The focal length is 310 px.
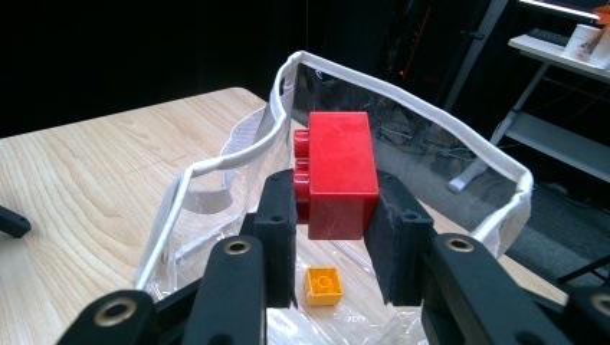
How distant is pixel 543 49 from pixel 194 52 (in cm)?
132.0

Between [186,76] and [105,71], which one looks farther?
[186,76]

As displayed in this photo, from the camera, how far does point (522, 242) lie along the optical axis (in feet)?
4.719

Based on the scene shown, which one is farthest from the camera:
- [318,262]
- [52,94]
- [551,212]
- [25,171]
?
[551,212]

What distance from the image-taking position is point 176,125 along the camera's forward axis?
51.0cm

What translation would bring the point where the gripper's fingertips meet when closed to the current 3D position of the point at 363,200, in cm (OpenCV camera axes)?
(0.8, 0.1, -2.2)

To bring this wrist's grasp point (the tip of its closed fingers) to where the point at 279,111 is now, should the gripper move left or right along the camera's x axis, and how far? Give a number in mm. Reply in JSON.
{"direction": "left", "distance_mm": 26}

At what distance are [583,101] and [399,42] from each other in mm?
987

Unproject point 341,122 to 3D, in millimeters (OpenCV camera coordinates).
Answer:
(13, -18, 112)

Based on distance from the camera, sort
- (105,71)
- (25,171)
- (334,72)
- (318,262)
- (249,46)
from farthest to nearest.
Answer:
1. (249,46)
2. (105,71)
3. (25,171)
4. (318,262)
5. (334,72)

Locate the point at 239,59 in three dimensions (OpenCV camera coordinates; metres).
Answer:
(-0.275, -0.481, 1.327)

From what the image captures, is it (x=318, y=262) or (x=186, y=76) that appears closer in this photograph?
(x=318, y=262)

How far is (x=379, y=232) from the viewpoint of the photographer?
0.282ft

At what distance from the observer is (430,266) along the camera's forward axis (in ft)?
0.232

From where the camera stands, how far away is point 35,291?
0.900ft

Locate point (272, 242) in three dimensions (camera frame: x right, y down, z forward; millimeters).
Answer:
(-7, 16, 73)

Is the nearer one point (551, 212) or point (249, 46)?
point (249, 46)

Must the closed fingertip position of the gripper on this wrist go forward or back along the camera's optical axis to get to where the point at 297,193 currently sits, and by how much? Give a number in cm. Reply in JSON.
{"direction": "back", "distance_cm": 1.8}

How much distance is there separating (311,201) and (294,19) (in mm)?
1481

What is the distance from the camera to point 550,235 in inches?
59.61

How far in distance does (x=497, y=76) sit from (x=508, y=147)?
1.442ft

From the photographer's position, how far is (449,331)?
0.065 meters

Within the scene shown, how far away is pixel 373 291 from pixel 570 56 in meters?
1.365

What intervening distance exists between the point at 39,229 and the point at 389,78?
6.421ft

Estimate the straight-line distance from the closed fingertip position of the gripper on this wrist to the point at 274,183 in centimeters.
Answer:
2.6

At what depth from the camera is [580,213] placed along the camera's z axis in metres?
1.698

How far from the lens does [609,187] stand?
5.552 feet
